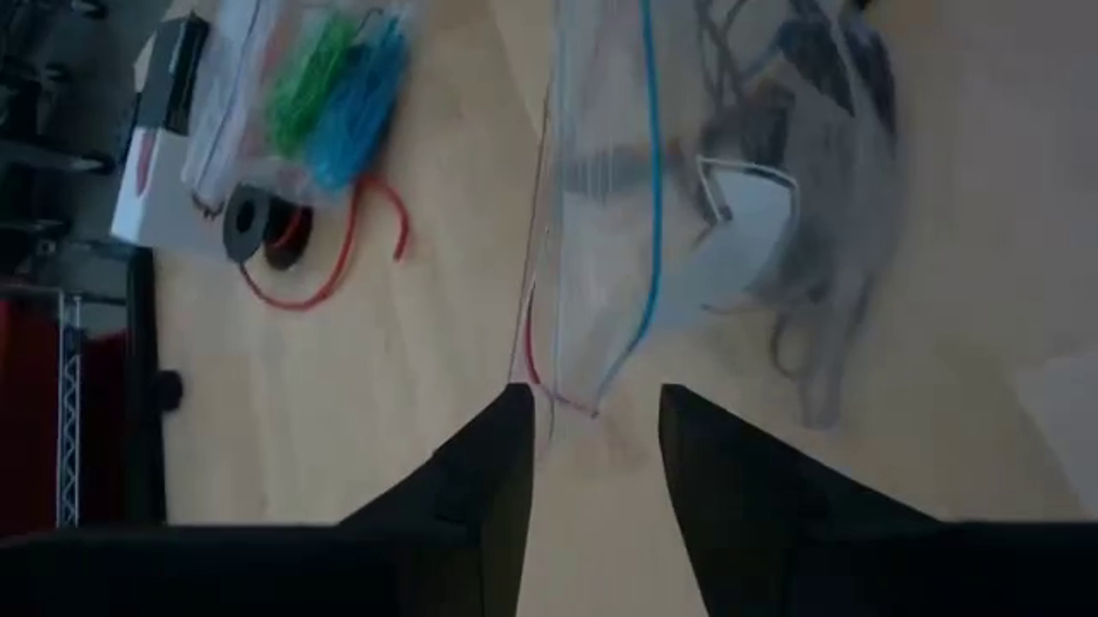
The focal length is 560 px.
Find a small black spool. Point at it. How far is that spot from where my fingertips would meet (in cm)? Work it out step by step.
Where the fingertips would meet: pixel (604, 410), depth ~ 11.0 cm
Small black spool: pixel (261, 215), depth ~ 39.7 cm
Forward = object depth - fingertip depth = 39.7 - 11.0 = 28.7 cm
Right of the fingertips ~ -21.9 cm
Down from the fingertips ~ -9.0 cm
Straight-line distance = sqrt(forward**2 + right**2 + down**2) = sqrt(28.7**2 + (-21.9)**2 + (-9.0)**2) = 37.2 cm
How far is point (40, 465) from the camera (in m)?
1.045
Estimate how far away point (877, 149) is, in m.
0.205
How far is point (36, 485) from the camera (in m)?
1.031
